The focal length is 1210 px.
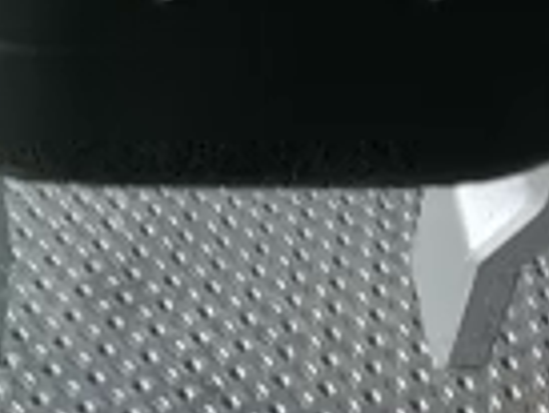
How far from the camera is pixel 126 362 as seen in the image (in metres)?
0.535

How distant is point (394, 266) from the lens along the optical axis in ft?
2.047

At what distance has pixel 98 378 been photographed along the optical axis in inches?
20.64

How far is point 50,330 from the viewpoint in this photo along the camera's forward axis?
0.547 meters

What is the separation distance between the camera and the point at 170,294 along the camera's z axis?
58.1 cm

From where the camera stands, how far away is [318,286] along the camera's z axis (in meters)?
0.603

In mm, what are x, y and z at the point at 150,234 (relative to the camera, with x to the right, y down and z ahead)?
(-64, 14, 623)

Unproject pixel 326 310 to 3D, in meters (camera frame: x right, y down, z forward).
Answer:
(0.025, 0.050, 0.587)

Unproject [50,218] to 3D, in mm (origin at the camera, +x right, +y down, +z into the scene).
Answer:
(-116, 6, 623)

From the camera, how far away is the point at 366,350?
56.5 centimetres

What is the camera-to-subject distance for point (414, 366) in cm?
55.8

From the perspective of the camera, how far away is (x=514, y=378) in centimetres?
56.1
